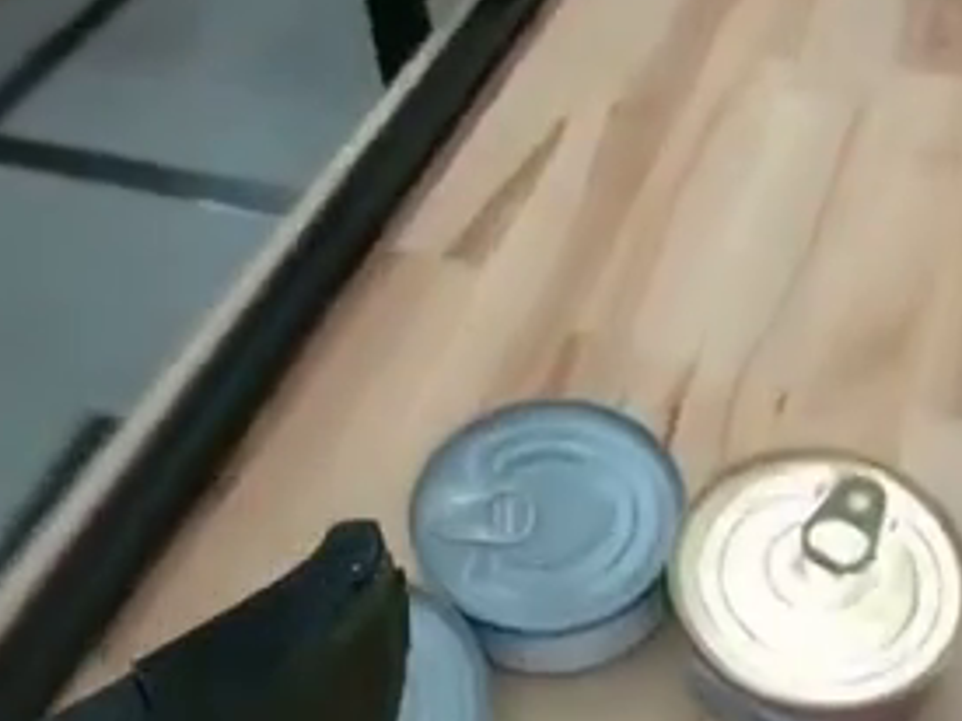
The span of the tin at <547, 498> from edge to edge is 8.2 centimetres.
